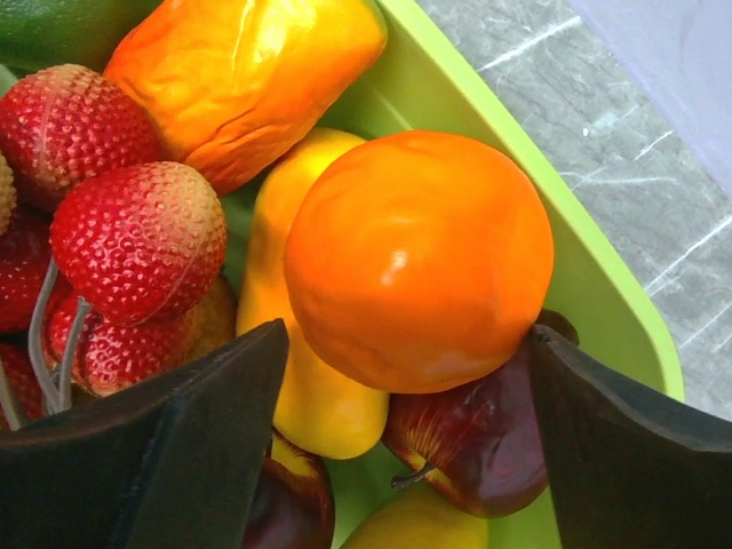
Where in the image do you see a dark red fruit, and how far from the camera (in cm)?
(477,440), 16.6 cm

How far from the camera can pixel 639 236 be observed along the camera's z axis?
0.844ft

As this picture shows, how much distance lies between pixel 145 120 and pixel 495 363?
0.115 meters

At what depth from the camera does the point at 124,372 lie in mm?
130

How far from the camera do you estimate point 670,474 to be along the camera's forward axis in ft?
0.193

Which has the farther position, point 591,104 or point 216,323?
point 591,104

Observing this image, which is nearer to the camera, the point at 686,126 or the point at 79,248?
the point at 79,248

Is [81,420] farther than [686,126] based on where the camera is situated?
No

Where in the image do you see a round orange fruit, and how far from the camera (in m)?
[420,252], 0.115 m

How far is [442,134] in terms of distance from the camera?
13.6cm

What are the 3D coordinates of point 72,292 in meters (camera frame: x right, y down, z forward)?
(-0.073, 0.004, 0.132)

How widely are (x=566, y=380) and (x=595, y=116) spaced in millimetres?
196

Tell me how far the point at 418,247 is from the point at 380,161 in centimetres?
2.6

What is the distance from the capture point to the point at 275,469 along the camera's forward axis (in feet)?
0.523

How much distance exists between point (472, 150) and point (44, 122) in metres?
0.102

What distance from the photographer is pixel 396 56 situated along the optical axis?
15.6cm

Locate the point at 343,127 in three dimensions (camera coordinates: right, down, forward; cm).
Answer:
(-0.8, -5.6, 19.1)

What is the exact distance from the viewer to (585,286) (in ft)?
0.577

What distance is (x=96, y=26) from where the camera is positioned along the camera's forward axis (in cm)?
16.0
